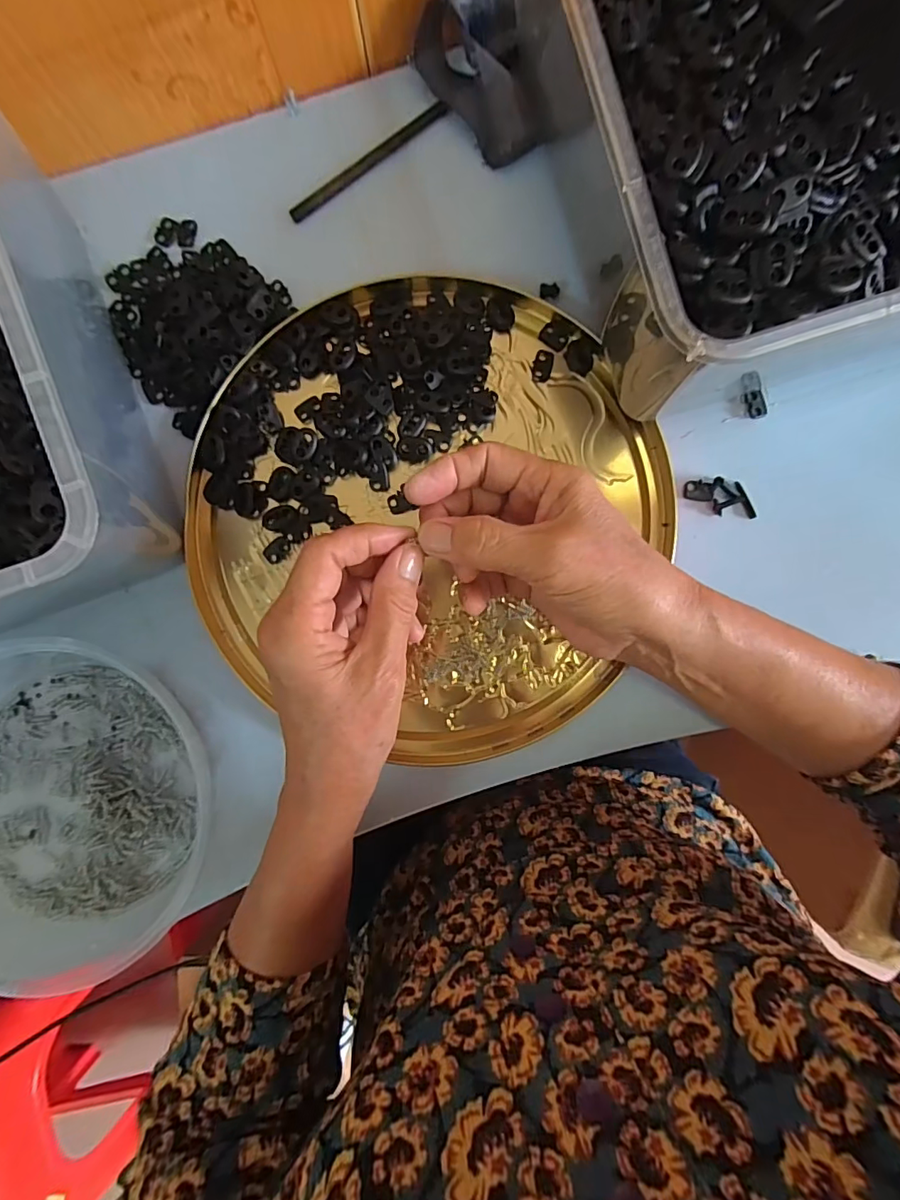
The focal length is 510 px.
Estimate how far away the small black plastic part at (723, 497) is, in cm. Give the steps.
Edge pixels: (682, 493), (751, 502)
Real size ≈ 4.4 cm
Apparent size = √((751 - 682)² + (502 - 493)²) = 70 px
Depth = focal length × real size / apparent size = 510 × 4.4 / 70 = 32.1 cm
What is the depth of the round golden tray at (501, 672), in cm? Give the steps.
Edge pixels: (185, 521), (676, 521)
Real size ≈ 31.1 cm
Apparent size = 676 - 185 = 491 px
Depth = focal length × real size / apparent size = 510 × 31.1 / 491 = 32.3 cm
